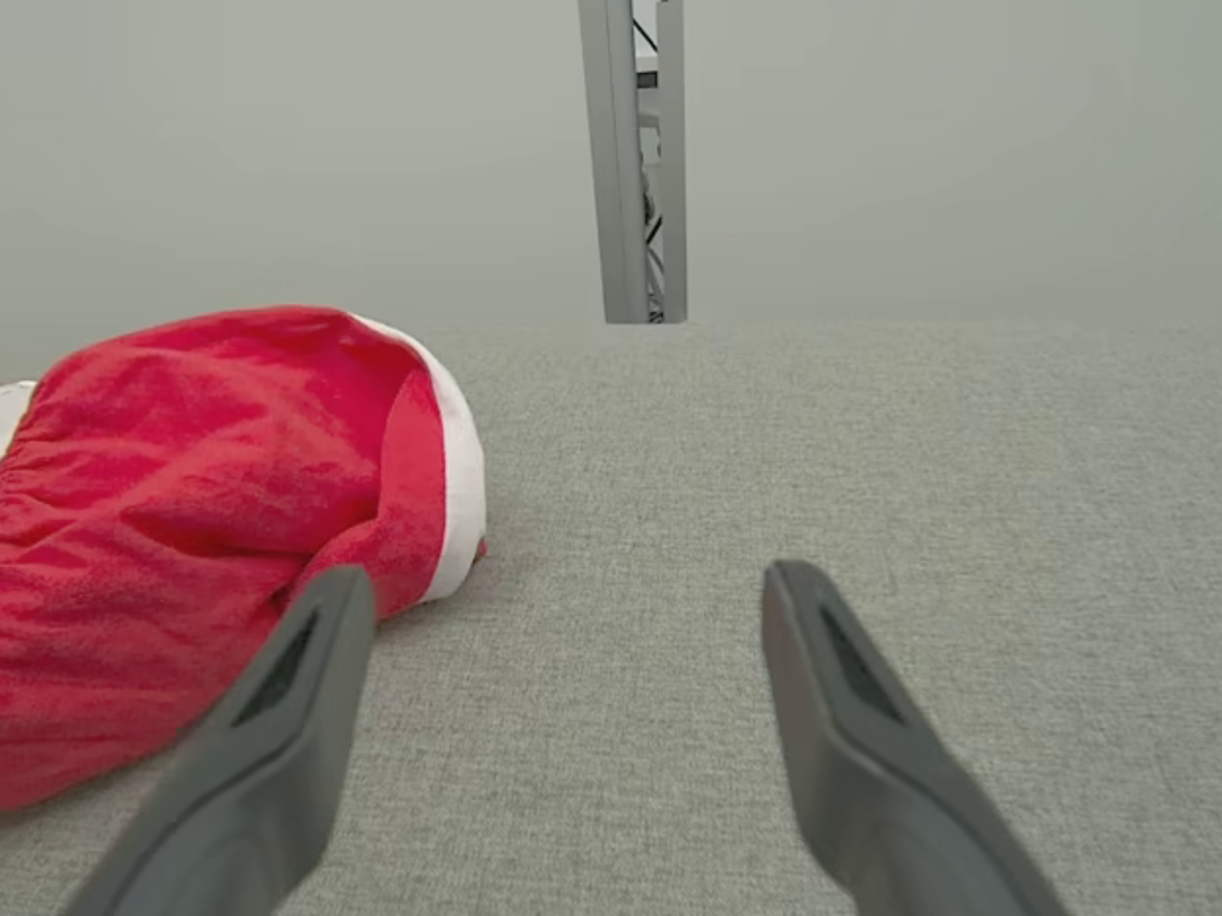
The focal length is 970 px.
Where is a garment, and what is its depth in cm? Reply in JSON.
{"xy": [144, 546], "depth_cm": 21.1}
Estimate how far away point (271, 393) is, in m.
0.25
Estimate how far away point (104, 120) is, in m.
0.72
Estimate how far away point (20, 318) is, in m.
0.82
